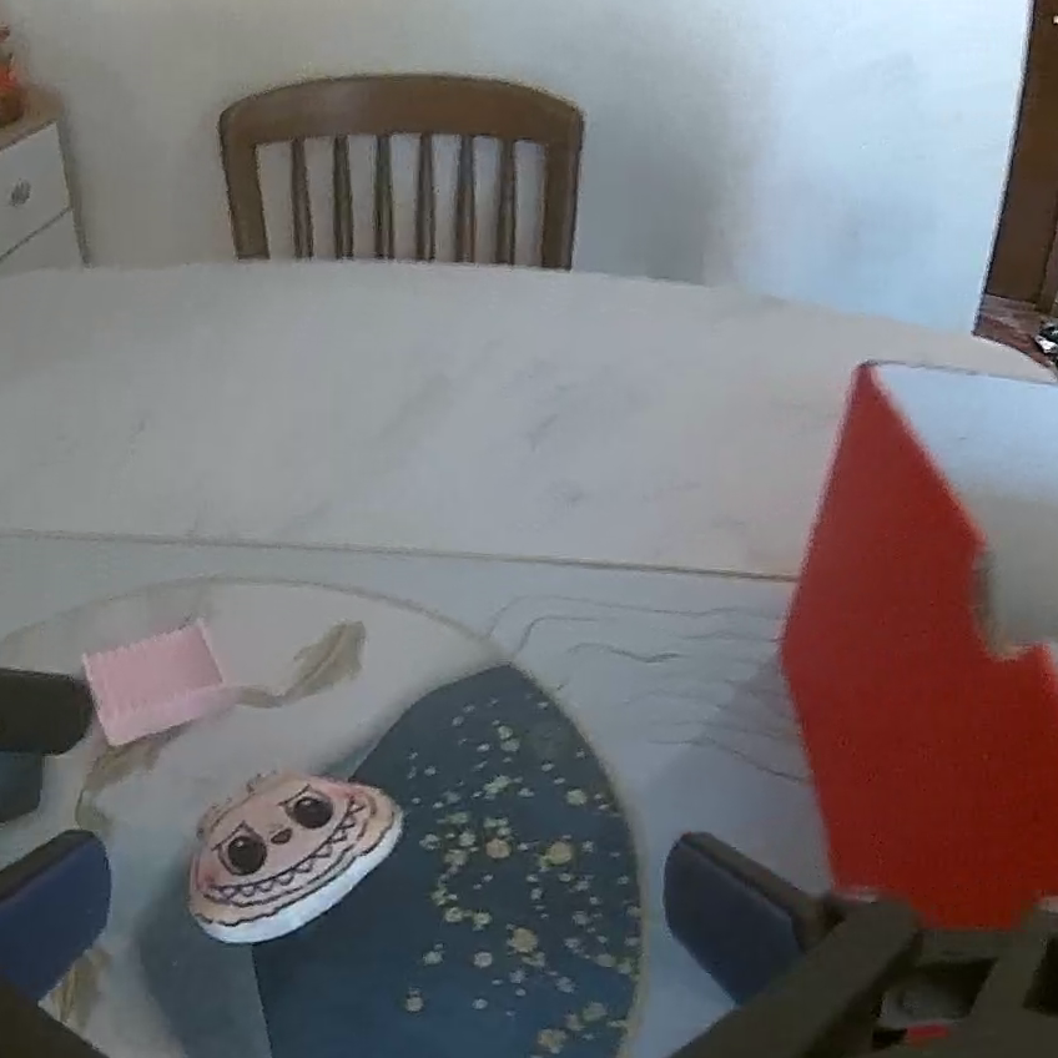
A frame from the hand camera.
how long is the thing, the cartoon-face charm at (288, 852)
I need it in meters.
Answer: Approx. 0.055 metres
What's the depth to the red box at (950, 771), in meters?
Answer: Approx. 0.172 metres
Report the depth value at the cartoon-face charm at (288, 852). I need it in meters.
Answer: Approx. 0.211 metres
